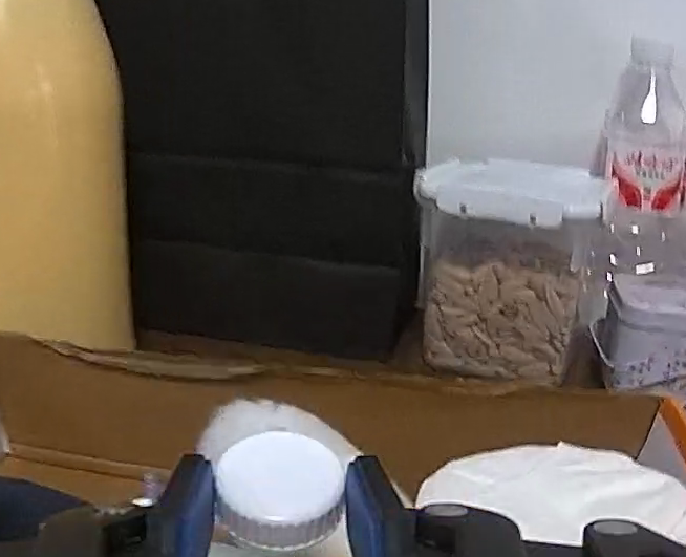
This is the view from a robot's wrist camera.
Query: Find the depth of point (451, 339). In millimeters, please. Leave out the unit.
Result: 501
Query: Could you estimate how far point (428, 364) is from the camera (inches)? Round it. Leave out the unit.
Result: 20
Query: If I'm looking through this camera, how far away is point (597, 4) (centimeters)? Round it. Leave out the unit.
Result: 54
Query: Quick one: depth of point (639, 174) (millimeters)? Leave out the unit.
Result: 519
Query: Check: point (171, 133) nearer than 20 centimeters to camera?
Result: no
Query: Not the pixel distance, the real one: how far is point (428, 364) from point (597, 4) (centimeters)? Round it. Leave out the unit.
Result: 29
